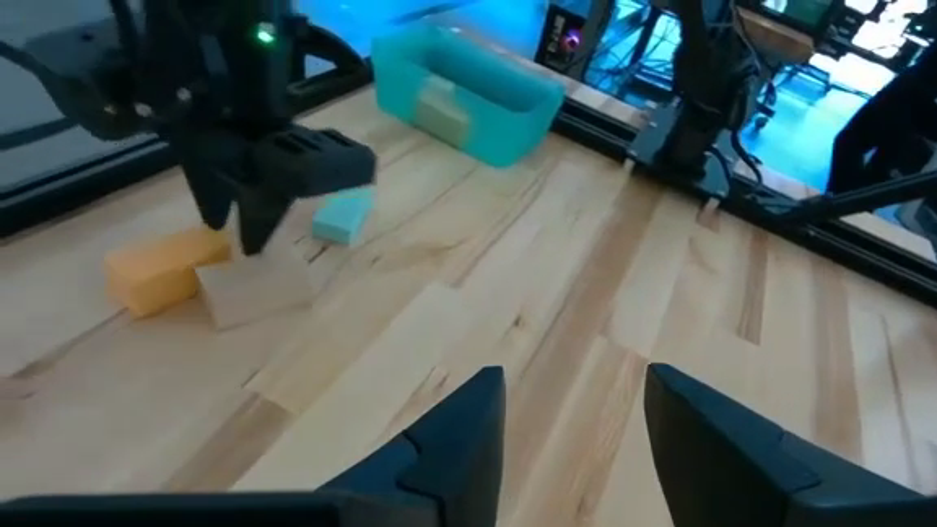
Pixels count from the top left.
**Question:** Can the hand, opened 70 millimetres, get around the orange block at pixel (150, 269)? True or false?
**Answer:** True

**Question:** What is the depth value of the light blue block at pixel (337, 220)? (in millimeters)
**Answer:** 405

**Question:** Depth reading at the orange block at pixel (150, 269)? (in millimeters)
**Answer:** 306

